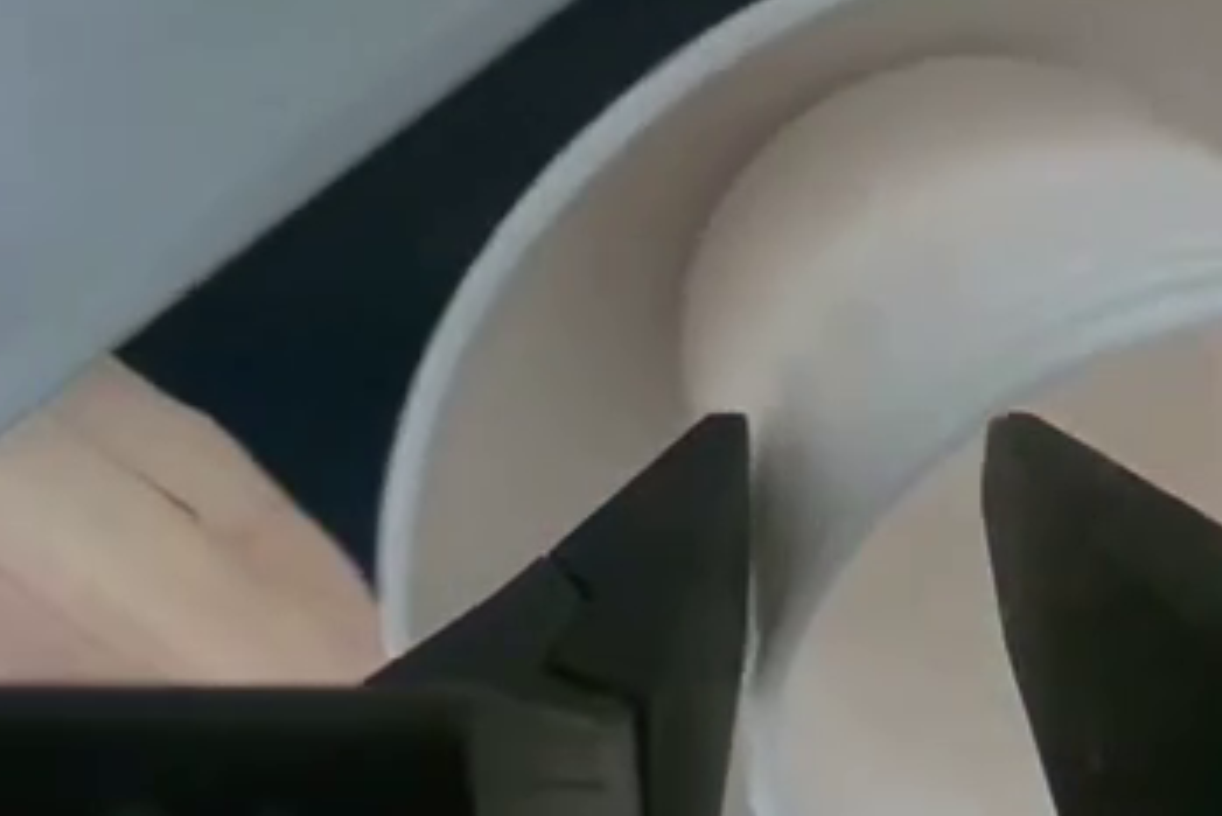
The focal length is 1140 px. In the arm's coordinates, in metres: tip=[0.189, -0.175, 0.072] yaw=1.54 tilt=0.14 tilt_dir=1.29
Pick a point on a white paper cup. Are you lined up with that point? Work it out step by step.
White paper cup: pixel (985, 253)
Spot straight below the gripper: (873, 450)
Error right in the picture ≈ 0.014 m
Error up in the picture ≈ 0.015 m
Picture right, in the arm's axes = (cos(yaw), sin(yaw)) = (cos(1.54), sin(1.54)) = (0.031, 1.000)
Picture up, in the arm's axes = (-sin(yaw), cos(yaw)) = (-1.000, 0.031)
Move = error right * picture right + error up * picture up = 0.014 * (0.031, 1.000) + 0.015 * (-1.000, 0.031) = (-0.015, 0.014) m
Goal = tip + move = (0.189, -0.175) + (-0.015, 0.014) = (0.174, -0.161) m
Distance to move = sqrt((-0.015)^2 + 0.014^2) = 0.021 m
Lined up (within 0.02 m)? 0.021 >= 0.02, so no
